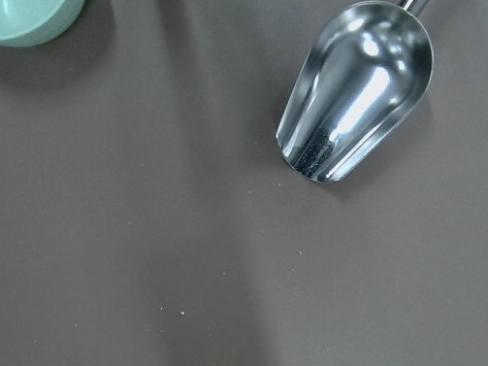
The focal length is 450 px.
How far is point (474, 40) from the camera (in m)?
0.386
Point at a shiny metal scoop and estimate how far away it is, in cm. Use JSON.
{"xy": [366, 72], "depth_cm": 37.0}
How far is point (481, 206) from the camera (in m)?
0.380
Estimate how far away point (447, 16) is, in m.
0.389
